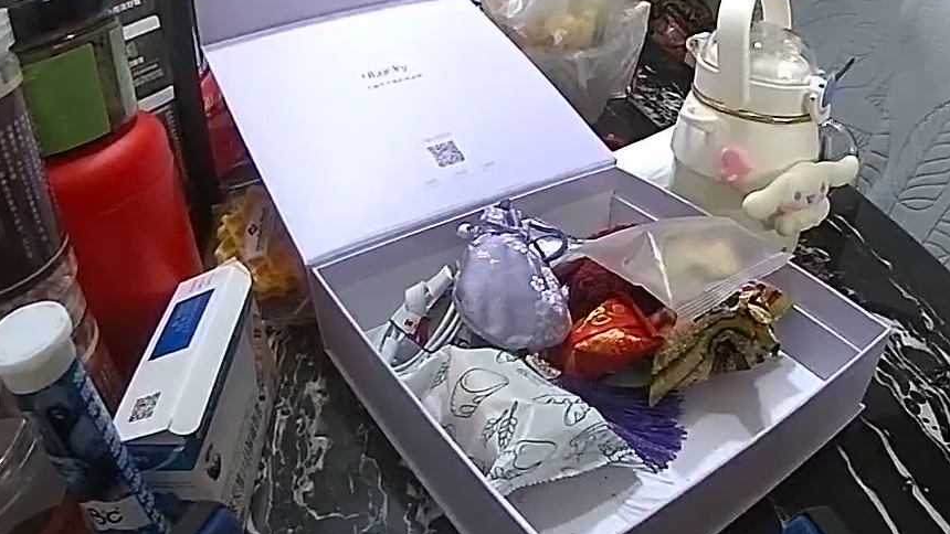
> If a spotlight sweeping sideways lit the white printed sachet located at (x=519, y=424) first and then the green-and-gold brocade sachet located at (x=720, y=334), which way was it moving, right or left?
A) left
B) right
B) right
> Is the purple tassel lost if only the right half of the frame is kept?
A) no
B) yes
A) no
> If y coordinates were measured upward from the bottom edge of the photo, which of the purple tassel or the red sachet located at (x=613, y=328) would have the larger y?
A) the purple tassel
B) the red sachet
B) the red sachet
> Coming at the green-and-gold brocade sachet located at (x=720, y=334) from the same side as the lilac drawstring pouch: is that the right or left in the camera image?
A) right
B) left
B) left
